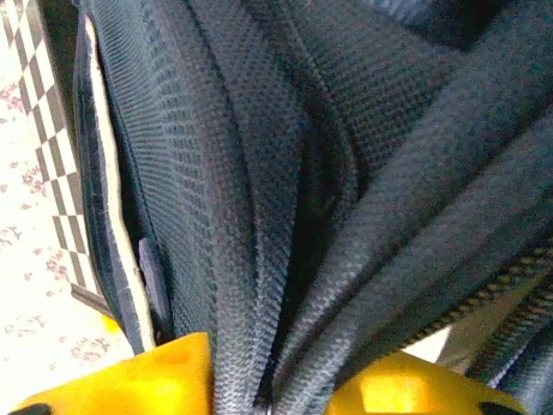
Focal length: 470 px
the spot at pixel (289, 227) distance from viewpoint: 75 mm
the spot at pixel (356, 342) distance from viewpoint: 66 mm
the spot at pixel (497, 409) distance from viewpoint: 64 mm
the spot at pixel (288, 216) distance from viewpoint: 75 mm
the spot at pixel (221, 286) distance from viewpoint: 73 mm
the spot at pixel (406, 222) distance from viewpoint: 62 mm
